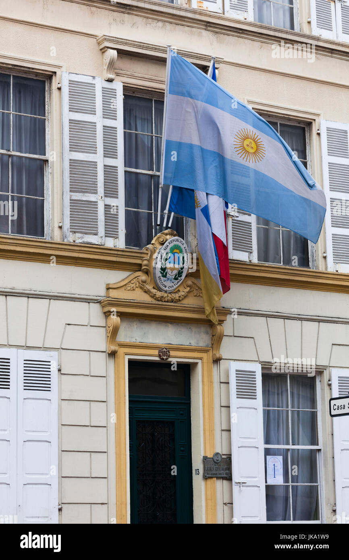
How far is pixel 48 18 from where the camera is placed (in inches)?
553

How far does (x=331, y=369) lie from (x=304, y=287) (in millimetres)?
1245

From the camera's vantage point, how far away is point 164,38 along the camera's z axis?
15008 millimetres

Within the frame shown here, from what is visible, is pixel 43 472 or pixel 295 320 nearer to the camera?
pixel 43 472

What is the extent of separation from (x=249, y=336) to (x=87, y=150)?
3.42 meters

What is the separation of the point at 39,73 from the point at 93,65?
2.58 ft

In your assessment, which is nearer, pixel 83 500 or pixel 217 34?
pixel 83 500

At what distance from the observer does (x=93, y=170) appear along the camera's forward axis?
14.0 m

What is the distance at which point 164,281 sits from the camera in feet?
46.1

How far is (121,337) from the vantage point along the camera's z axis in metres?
13.8

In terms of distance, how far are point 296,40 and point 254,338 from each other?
4.75 meters

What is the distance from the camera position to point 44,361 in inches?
516

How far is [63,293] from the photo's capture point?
13.4 meters

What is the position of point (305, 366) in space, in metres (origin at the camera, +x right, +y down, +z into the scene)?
(1.87, 1.24, 15.24)

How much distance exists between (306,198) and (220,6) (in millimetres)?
3380

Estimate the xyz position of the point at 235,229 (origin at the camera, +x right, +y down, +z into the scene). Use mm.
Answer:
(862, -724, 15148)

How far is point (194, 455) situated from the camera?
14164 millimetres

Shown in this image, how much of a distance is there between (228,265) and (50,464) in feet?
11.5

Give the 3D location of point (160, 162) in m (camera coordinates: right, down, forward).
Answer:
(-0.19, -1.63, 14.77)

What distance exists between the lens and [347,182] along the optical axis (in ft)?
53.2
